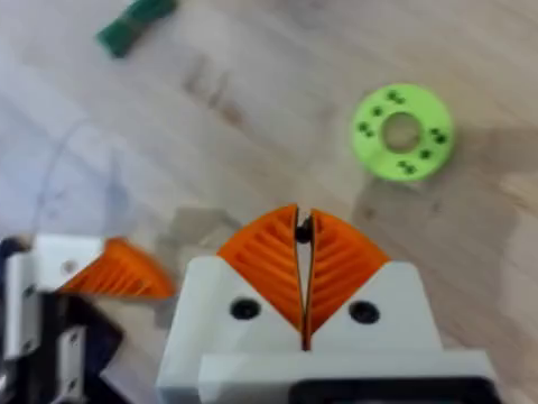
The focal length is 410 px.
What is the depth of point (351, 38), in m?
0.390
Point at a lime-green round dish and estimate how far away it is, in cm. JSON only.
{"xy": [411, 164], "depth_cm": 37.1}
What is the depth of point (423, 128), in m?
0.364
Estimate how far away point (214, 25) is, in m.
0.422
